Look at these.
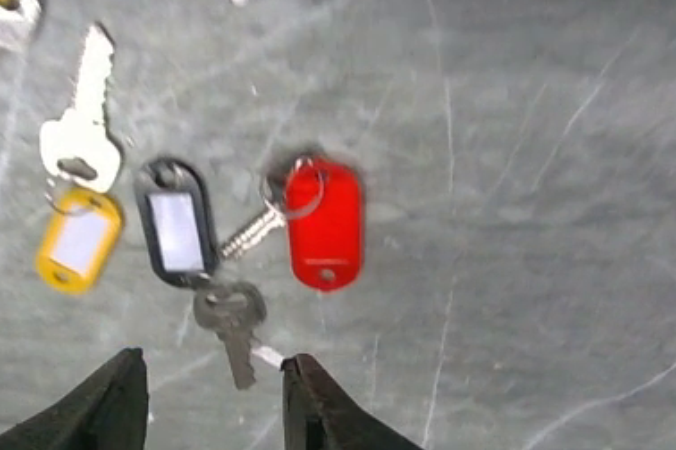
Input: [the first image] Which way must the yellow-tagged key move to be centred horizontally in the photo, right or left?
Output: right
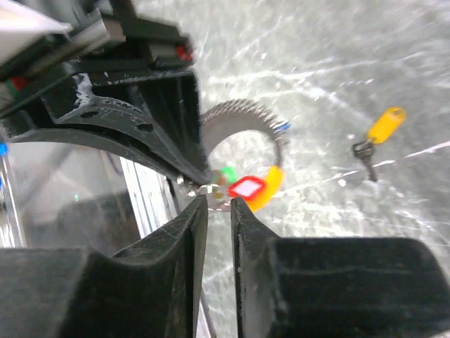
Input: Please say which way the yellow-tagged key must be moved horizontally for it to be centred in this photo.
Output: left
